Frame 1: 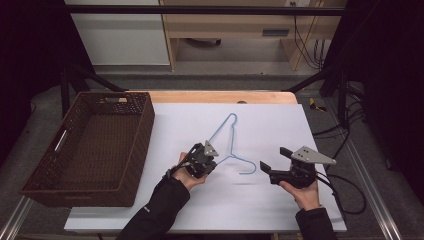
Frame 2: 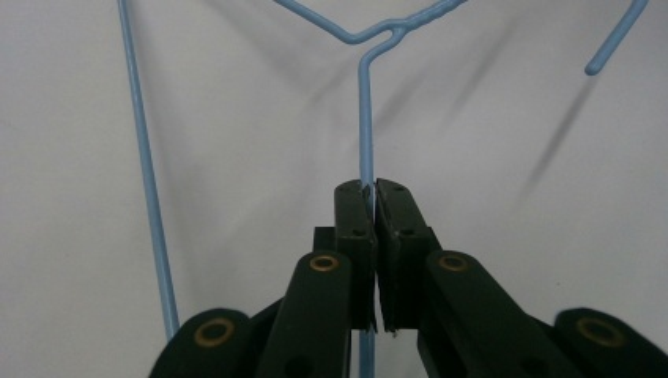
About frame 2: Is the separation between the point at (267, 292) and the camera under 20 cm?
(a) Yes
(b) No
a
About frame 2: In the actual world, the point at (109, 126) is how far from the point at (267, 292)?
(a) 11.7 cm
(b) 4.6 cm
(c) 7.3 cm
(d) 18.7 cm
a
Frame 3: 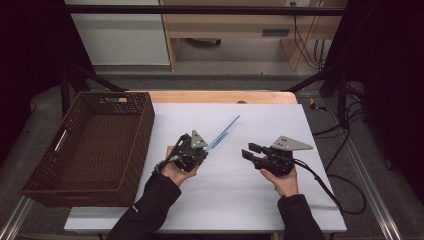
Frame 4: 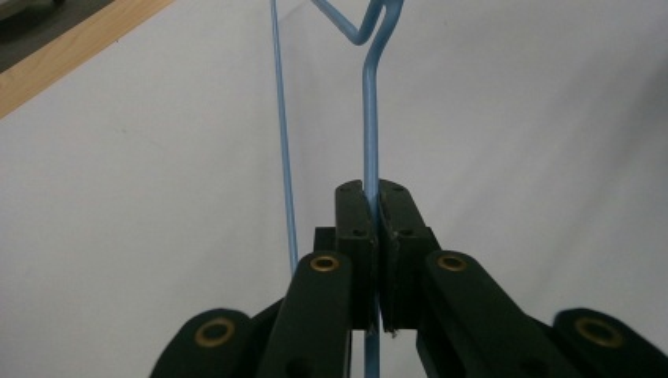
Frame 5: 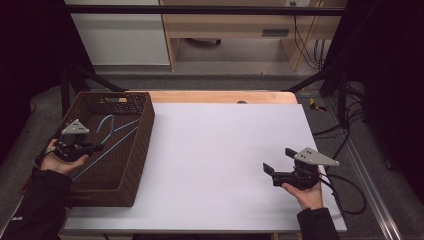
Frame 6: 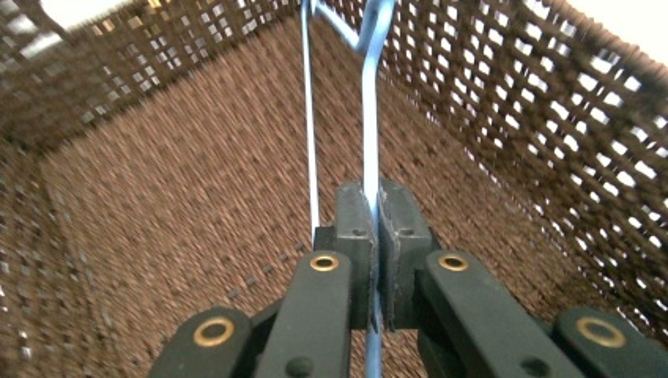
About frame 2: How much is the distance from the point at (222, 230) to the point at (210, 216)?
0.9 cm
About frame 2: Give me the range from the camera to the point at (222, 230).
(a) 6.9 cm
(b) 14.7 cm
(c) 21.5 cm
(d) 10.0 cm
b
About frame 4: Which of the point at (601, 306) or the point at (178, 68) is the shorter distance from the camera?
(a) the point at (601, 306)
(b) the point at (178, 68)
a
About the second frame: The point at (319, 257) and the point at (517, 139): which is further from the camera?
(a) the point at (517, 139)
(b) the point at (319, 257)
a
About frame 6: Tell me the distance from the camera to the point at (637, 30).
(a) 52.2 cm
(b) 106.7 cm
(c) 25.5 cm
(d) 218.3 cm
c
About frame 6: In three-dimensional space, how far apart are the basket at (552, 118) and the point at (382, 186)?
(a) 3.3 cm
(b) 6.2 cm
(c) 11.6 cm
c
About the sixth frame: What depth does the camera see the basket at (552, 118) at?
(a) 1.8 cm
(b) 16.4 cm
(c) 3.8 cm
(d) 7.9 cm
b
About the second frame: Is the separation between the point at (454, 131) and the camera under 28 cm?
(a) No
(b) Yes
b
